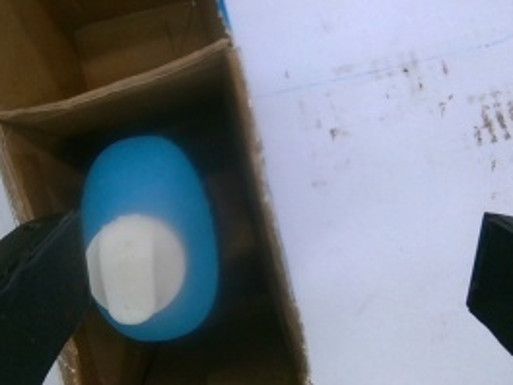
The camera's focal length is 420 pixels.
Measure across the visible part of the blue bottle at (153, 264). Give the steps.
Actual span ≈ 7.9 cm
Edge pixels: (135, 139), (164, 339)
Apparent span = √((164 - 135)² + (339 - 139)²) = 202 px
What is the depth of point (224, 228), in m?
0.33
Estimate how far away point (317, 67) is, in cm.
33.0
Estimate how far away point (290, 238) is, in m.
0.33
